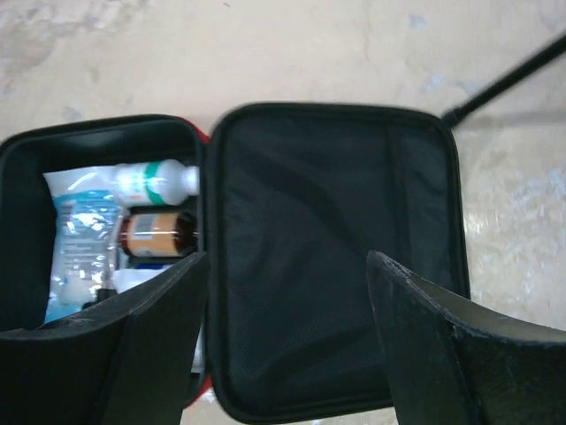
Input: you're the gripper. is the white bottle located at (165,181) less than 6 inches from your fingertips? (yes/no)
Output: no
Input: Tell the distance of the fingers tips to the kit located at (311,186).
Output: 14.7 centimeters
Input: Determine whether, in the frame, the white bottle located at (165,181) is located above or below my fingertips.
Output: above
